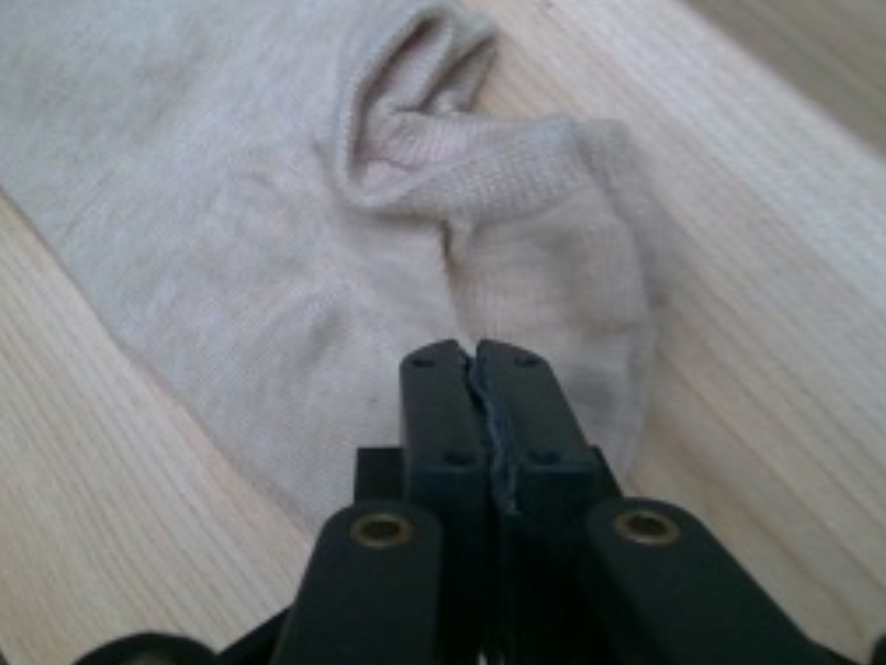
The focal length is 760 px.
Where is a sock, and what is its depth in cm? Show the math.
Location: (243, 194)
Edges: (36, 225), (646, 225)
Span in pixels = 646 - 36 = 610 px
Actual span ~ 12.1 cm
Distance from the camera = focal length * actual span / span in pixels = 760 * 12.1 / 610 = 15.1 cm
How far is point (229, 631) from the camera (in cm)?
13.6
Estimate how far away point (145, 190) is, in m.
0.153
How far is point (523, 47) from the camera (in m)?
0.140
